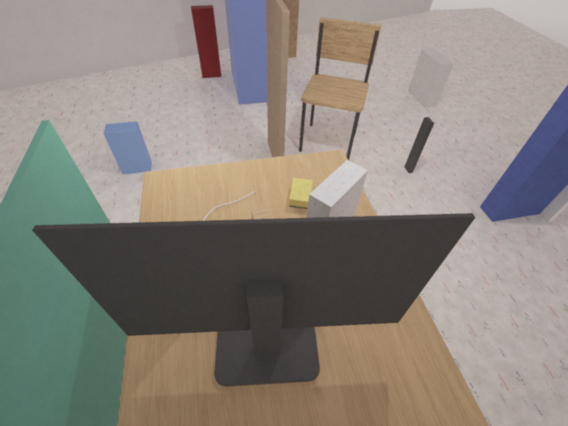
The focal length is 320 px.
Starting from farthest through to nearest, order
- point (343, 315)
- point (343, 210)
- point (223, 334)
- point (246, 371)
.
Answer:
1. point (343, 210)
2. point (223, 334)
3. point (246, 371)
4. point (343, 315)

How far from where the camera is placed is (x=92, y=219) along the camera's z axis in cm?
107.7

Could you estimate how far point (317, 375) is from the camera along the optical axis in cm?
66.6

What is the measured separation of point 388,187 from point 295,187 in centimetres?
152.6

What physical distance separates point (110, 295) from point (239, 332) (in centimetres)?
30.7

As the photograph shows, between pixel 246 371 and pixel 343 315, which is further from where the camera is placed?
pixel 246 371

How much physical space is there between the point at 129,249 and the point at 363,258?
12.68 inches

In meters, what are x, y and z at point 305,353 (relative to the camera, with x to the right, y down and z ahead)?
(0.047, 0.303, 0.694)

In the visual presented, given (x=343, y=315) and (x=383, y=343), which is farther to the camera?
(x=383, y=343)

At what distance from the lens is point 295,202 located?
3.179ft

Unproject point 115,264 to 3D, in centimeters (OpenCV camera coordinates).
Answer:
(-23.3, 7.1, 44.4)

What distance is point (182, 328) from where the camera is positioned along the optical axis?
621 millimetres

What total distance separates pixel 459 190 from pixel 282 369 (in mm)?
2159

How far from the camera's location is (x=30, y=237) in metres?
0.73

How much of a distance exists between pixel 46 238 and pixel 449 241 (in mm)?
525

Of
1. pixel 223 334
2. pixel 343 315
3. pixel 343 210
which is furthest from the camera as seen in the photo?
pixel 343 210

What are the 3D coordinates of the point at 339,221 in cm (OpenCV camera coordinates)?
(7.0, 1.1, 40.3)

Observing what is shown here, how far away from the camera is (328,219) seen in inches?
15.86

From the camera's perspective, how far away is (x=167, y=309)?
55.6 centimetres

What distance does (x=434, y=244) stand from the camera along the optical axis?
45.4 centimetres

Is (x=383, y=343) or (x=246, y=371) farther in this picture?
(x=383, y=343)

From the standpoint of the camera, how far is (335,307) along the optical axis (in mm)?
592

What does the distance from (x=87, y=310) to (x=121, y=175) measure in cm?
161.3
